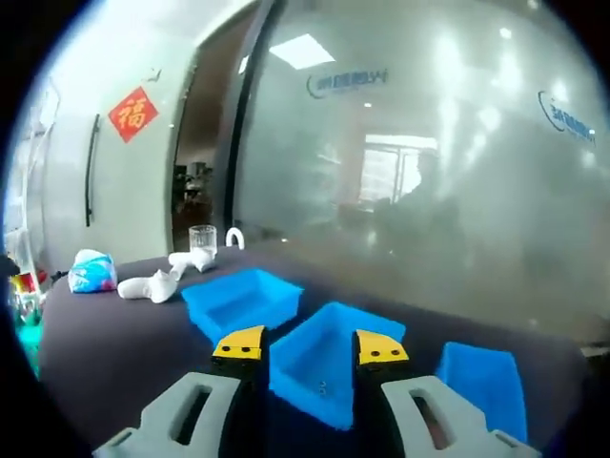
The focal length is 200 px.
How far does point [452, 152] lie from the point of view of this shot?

32.1cm

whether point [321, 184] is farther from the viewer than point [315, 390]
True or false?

True

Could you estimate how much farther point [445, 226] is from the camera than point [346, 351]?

10.5cm

